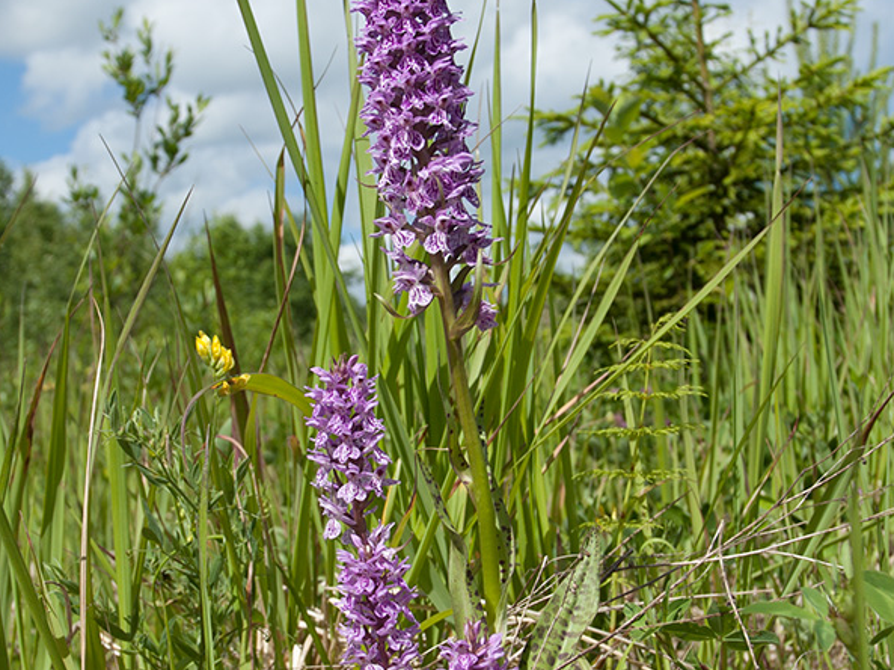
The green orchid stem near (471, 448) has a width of 0.5 centimeters.
